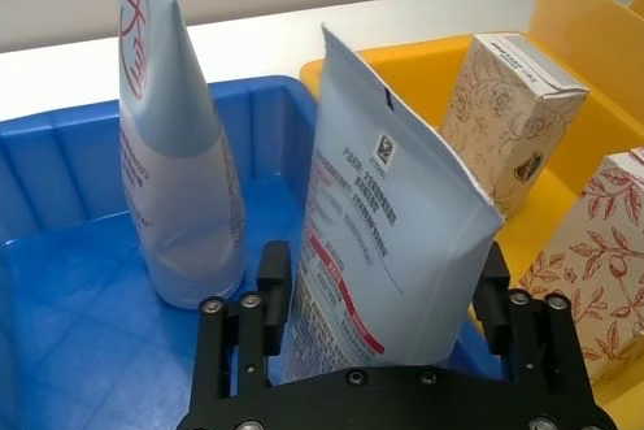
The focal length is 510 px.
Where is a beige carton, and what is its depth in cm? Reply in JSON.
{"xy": [514, 113], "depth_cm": 26.5}
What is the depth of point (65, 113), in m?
0.240
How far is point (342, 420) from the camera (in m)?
0.108
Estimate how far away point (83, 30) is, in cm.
39.8
